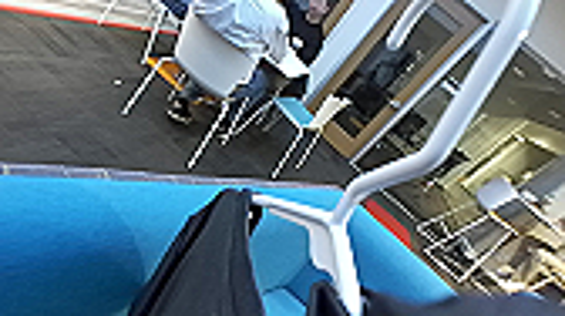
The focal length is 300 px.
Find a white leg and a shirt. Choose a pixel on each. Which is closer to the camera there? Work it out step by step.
White leg: pixel (280, 166), depth ≈ 251.0 cm
Shirt: pixel (250, 21), depth ≈ 140.6 cm
Comparison: 140.6 < 251.0
Closer: shirt
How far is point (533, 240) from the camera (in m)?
2.769
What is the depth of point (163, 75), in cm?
242.9
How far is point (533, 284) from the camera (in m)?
2.723
